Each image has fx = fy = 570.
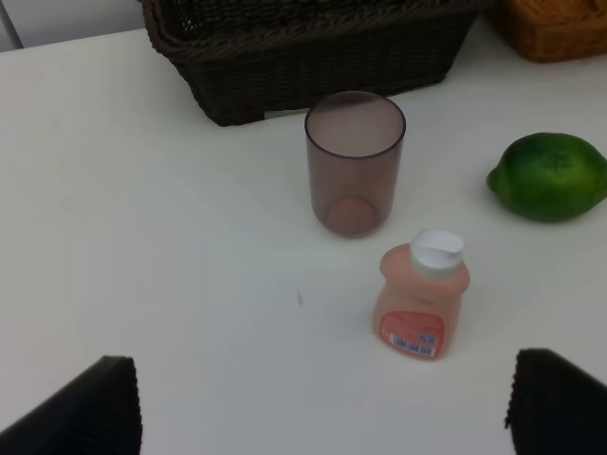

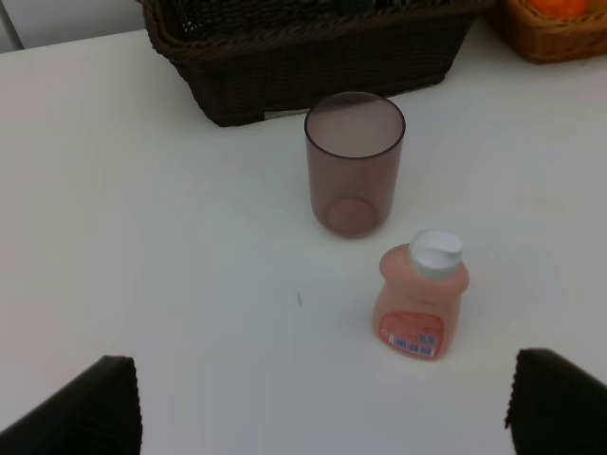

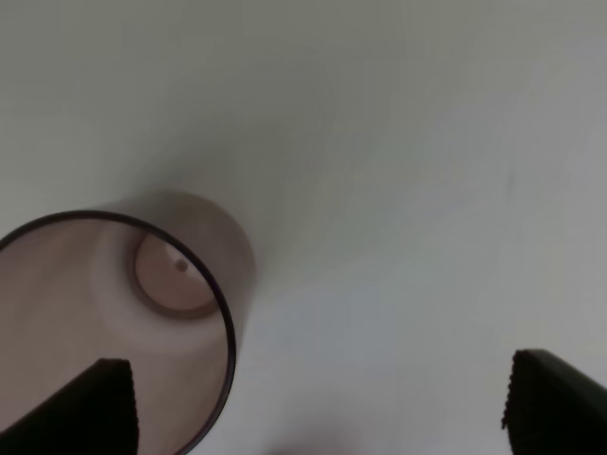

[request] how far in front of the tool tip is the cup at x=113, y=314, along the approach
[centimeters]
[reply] 8.9
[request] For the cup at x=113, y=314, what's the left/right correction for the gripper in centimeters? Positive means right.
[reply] -7.7
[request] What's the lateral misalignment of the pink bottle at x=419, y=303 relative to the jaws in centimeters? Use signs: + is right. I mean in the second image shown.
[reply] 6.3
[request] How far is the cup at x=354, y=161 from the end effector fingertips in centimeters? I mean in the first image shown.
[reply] 26.1
